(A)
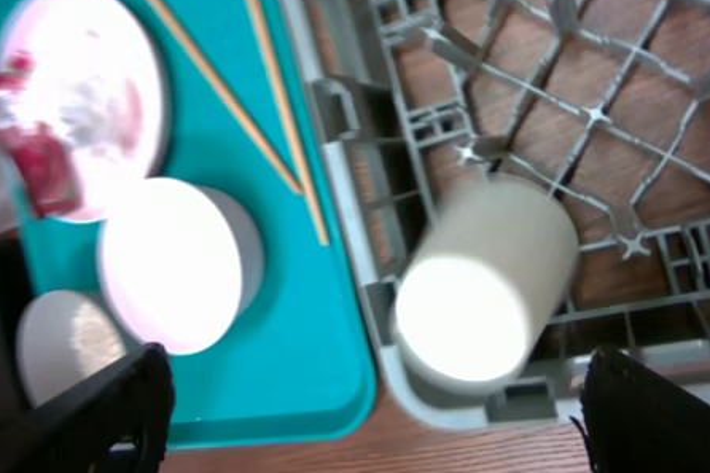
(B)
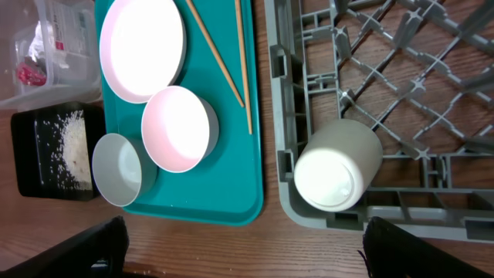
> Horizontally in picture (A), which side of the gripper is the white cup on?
right
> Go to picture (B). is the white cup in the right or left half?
left
